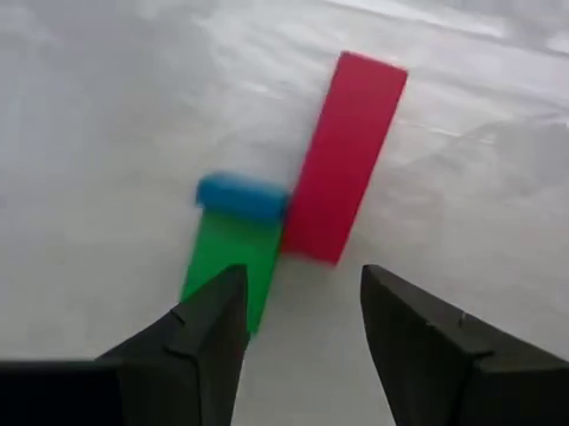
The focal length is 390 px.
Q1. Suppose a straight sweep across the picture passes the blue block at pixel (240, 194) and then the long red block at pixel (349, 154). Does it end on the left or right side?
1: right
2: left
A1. 1

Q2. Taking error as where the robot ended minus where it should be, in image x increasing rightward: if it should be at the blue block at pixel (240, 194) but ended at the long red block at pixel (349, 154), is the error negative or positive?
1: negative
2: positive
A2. 2

